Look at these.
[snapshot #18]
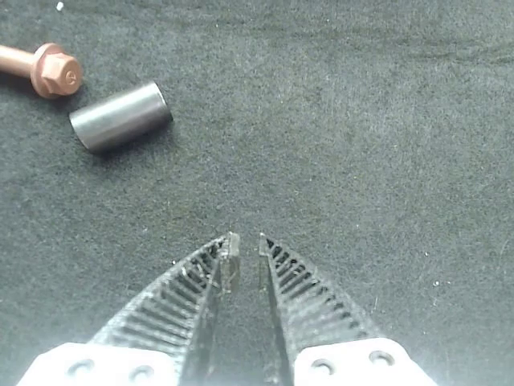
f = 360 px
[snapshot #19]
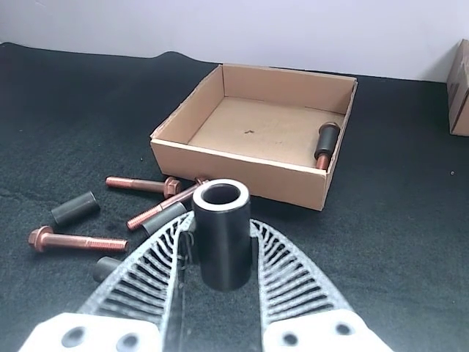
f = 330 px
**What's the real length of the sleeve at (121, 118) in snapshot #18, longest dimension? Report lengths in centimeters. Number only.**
3.6

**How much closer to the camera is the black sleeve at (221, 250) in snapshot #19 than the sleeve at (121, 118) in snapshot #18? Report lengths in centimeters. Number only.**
2.9

